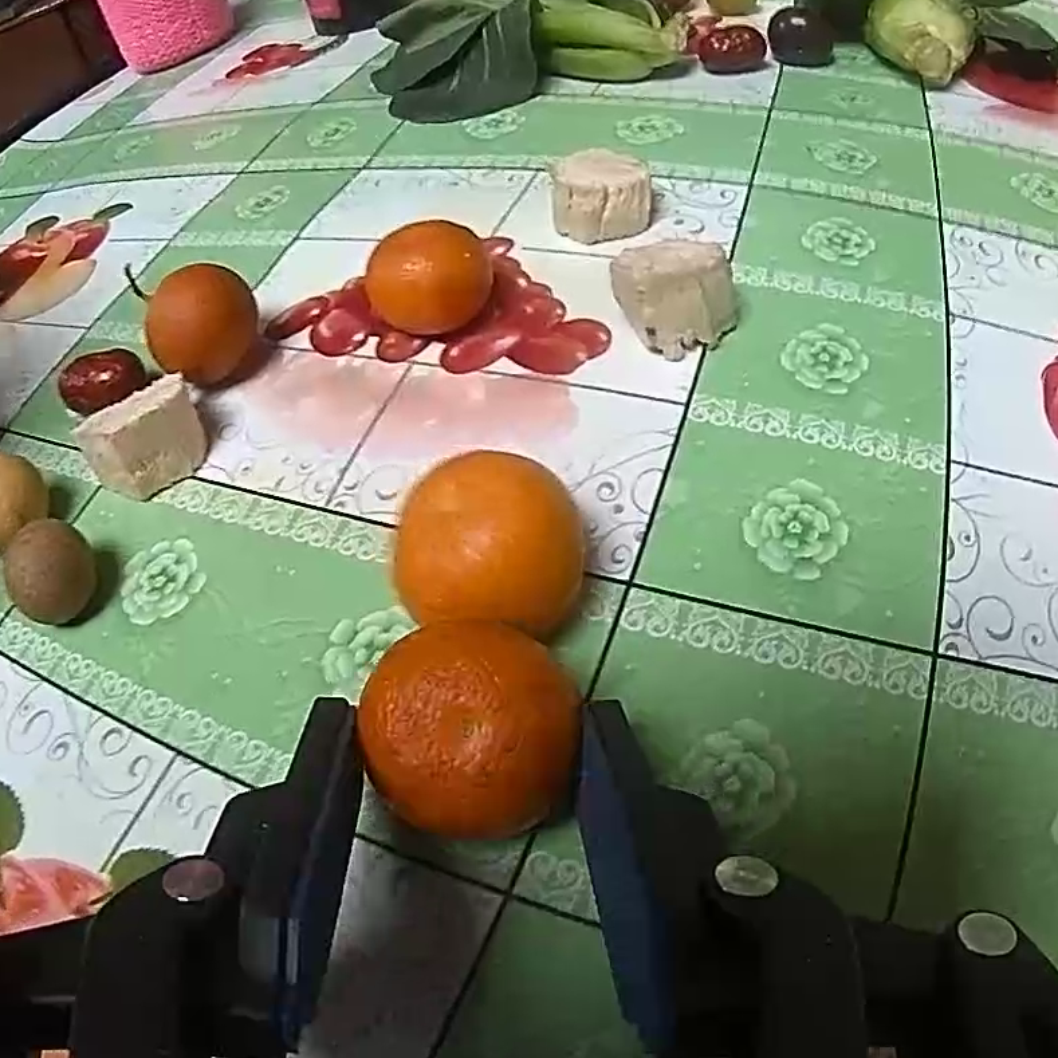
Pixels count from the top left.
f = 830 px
(1) Would the tangerine at <428, 275> need a longer hook than the orange at <465, 711> to pull it in to the camera?
Solution: Yes.
(2) If the tangerine at <428, 275> were picked up and set down right beside the orange at <465, 711>, would it have moved mostly away from the camera or toward the camera?
Solution: Toward the camera.
